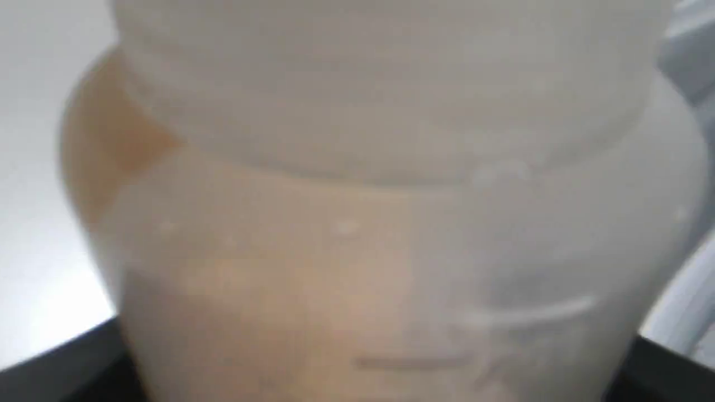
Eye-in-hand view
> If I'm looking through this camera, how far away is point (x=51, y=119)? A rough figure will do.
around 0.25 metres
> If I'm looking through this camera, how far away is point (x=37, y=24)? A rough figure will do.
around 0.23 metres
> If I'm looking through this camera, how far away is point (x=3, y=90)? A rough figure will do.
around 0.23 metres
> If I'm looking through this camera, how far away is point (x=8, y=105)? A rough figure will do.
around 0.23 metres
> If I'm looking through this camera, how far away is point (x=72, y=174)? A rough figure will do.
around 0.27 metres
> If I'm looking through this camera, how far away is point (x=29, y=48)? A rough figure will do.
around 0.23 metres
